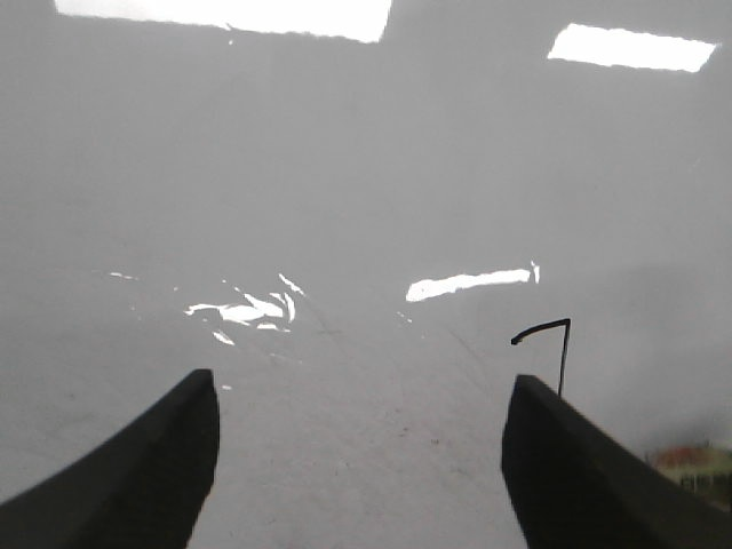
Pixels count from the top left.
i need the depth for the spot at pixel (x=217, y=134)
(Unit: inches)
Depth: 9.3in.
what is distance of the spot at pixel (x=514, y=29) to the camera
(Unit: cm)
About 31.0cm.
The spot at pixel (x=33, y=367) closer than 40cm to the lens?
yes
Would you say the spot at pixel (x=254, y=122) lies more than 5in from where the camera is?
yes
